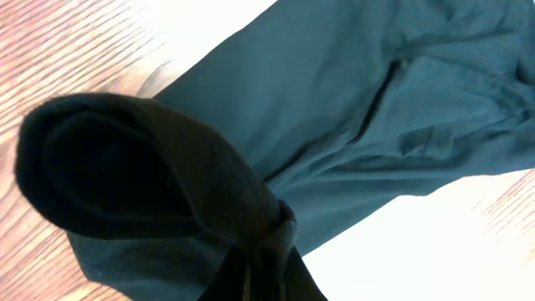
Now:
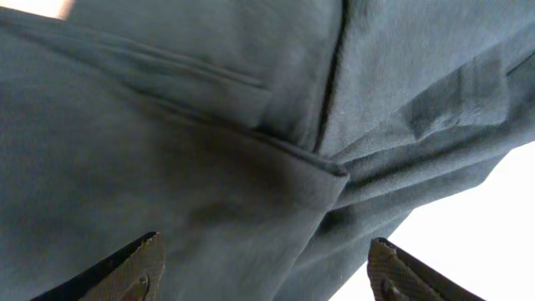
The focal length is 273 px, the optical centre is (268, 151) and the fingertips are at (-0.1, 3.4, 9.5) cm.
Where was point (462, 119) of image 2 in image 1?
[428, 152]
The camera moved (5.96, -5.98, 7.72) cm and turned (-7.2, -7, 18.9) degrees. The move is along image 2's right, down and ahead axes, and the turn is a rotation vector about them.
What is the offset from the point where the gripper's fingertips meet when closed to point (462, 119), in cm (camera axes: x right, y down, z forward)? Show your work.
In image 1: (428, 152)
Lens distortion: small
Without the rotation = (428, 152) rotated by (7.2, 7, -18.9) degrees = (465, 53)
Parallax in y = 53 - 119 = -66 px
Pixels from centre = 53 - 151 = -98 px
Depth = (focal length * move down - pixels from centre * move ahead) / parallax = (273 * (-5.98) - (-98) * 7.72) / (-66) = (-1632.54 - (-756.56)) / (-66) = -875.98 / (-66) = 13.3 cm
Right of the camera = (x - centre x) * depth / focal length = (462 - 268) * 13.3 / 273 = 9.5 cm
Down from the camera = (y - centre y) * depth / focal length = (119 - 151) * 13.3 / 273 = -1.6 cm
From the fingertips = (right, down, depth) - fingertips = (9.5, -1.6, 13.3) - (-0.1, 3.4, 9.5) = (9.6, -5.0, 3.8) cm
Is that point where the fingertips would close? no
